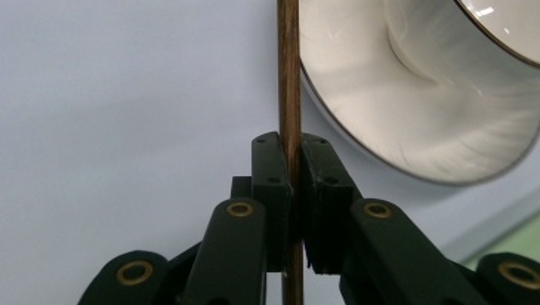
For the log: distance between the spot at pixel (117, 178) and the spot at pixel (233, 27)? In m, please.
0.114m

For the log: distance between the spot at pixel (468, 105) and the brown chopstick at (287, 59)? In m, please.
0.181m

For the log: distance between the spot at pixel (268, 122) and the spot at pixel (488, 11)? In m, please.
0.170m

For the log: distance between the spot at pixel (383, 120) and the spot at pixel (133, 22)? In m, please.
0.162m

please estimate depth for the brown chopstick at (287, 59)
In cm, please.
9.7cm

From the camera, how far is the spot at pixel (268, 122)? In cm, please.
19.0cm

